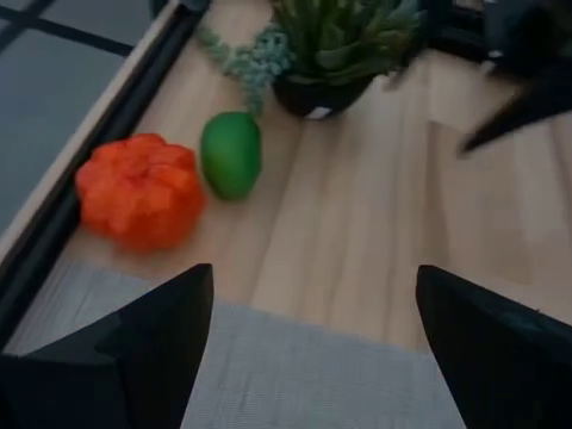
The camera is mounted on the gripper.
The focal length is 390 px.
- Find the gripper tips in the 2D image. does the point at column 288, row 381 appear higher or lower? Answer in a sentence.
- In the 2D image, the point at column 288, row 381 appears lower than the gripper tips.
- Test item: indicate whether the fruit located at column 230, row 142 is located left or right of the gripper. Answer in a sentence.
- Relative to the gripper, the fruit located at column 230, row 142 is on the left.
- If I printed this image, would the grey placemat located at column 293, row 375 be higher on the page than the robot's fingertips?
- No.
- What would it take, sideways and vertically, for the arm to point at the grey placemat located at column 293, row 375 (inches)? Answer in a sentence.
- The horizontal and vertical correction to target the grey placemat located at column 293, row 375 is 0.3 inches to the left and 4.7 inches down.
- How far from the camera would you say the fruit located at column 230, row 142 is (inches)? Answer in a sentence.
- The fruit located at column 230, row 142 appears at a camera distance of 10.6 inches.
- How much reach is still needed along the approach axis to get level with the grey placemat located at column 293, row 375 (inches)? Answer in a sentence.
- Moving straight along its axis, the tool tip reaches the level of the grey placemat located at column 293, row 375 after 3.8 inches.
